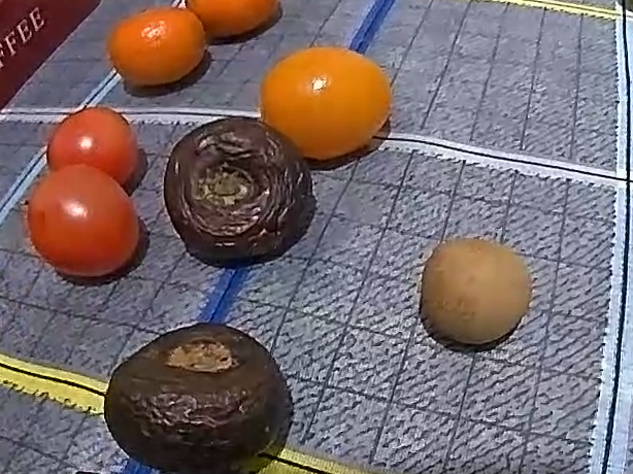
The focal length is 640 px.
Question: In image coordinates where x increases rightward, what sign, negative or positive, does the horizontal displacement from the brown fruit seen at <476, 292> to the dark wrinkled fruit seen at <198, 403> have?
Answer: negative

Question: For someone facing the lens head-on, which arm, right or left, would have to reach across their body to touch the dark wrinkled fruit seen at <198, 403>?
Answer: left

